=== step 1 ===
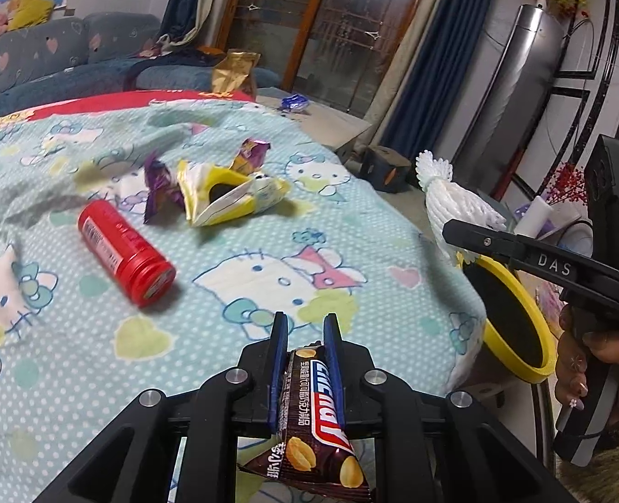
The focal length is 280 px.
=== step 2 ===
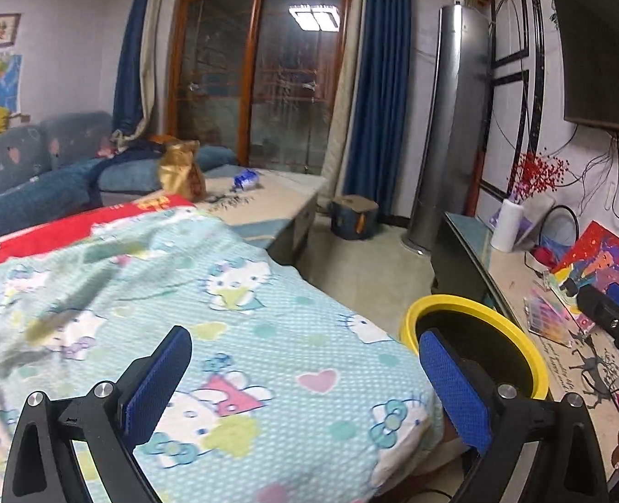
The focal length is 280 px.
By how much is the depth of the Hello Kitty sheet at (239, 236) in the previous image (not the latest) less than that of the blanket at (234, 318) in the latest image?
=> 6.9 cm
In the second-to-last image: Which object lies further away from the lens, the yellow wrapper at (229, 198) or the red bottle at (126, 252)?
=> The yellow wrapper
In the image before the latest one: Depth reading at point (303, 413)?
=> 6.7 cm
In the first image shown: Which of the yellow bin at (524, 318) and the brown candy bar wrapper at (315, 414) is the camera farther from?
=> The yellow bin
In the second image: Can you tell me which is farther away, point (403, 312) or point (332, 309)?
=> Point (403, 312)
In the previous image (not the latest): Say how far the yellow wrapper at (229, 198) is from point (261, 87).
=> 190.6 cm
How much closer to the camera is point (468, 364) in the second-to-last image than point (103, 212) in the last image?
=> 31.9 cm
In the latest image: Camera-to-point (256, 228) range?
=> 89.8 cm
